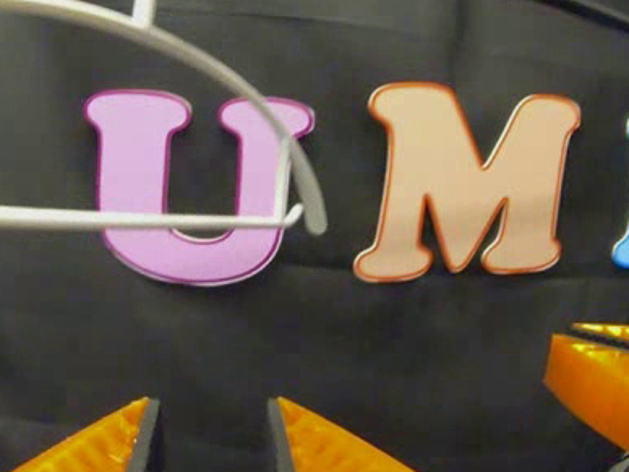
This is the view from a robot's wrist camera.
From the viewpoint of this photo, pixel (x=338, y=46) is 62.2 cm away.
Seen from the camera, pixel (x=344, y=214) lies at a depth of 66.4 cm.
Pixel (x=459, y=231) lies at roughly 66.9 cm from the camera.
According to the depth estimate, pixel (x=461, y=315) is 71.2 cm from the camera.
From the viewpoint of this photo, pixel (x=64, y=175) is 64.7 cm away.
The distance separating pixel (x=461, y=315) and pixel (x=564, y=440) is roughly 39.2 cm.
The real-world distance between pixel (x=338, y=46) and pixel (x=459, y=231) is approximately 31.4 cm.
